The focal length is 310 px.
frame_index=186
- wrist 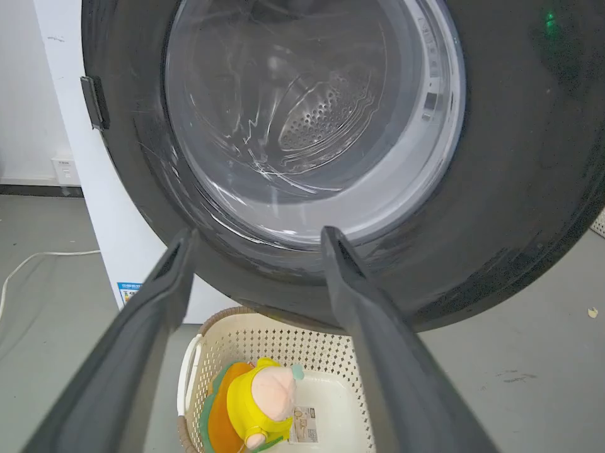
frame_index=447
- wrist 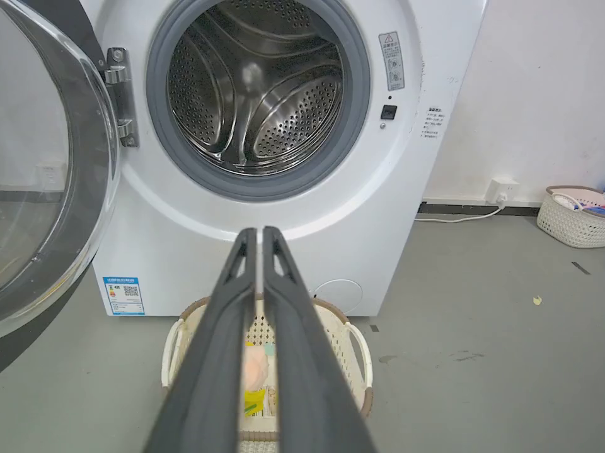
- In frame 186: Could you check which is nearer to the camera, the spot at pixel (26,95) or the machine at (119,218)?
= machine at (119,218)
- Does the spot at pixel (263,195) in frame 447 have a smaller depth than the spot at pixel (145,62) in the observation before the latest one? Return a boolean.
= False
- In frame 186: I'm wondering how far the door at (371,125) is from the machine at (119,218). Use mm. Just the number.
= 407
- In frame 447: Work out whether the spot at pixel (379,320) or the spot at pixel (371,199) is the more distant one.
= spot at pixel (379,320)
